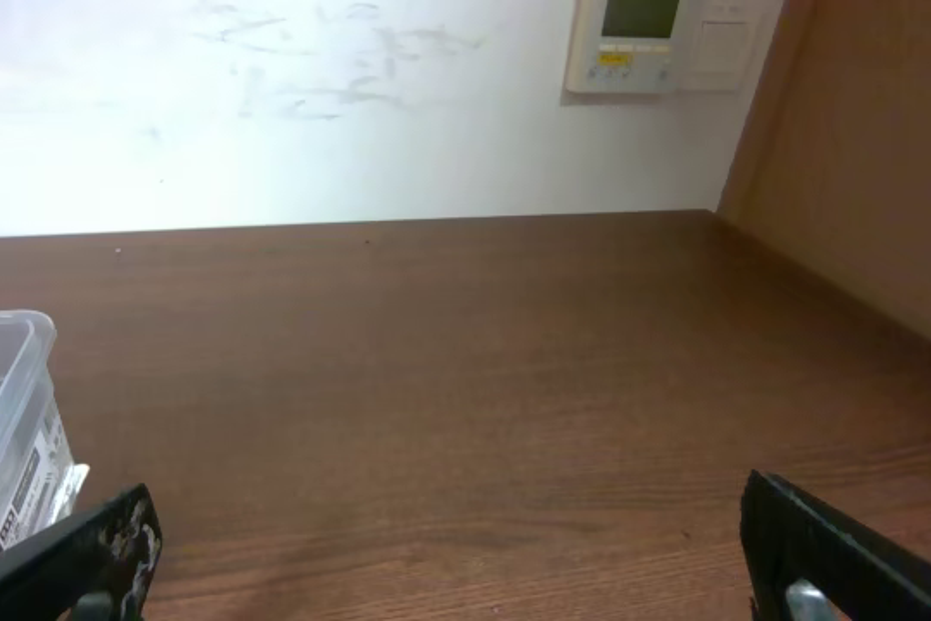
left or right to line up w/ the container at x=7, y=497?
left

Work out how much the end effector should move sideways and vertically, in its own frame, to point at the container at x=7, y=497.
160 millimeters to the left / 82 millimeters down

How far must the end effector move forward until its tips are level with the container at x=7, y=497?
89 millimeters

